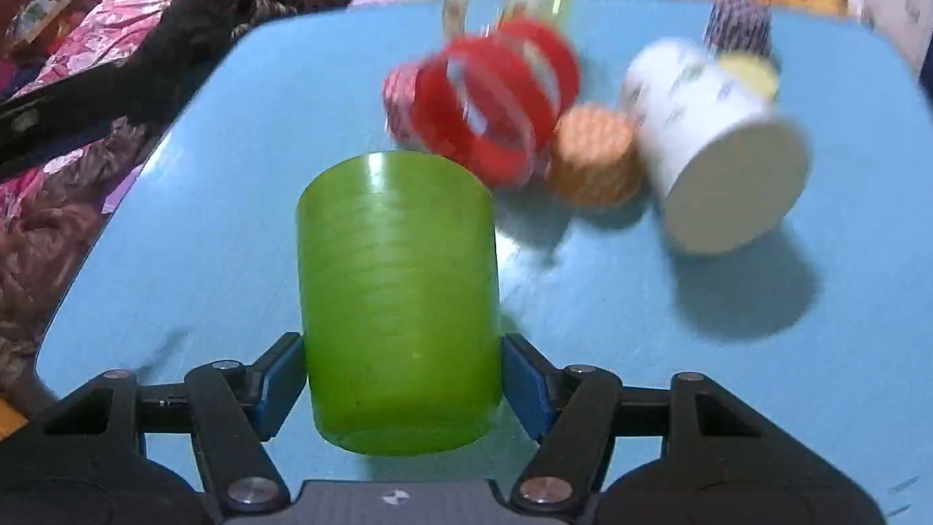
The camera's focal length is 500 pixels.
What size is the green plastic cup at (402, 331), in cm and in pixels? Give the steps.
Physical span ≈ 7.7 cm
Edges: (389, 152), (411, 454)
Span in pixels = √((411 − 389)² + (454 − 152)²) = 303 px
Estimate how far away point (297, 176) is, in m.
0.30
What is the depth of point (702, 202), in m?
0.15
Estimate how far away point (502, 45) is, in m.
0.22
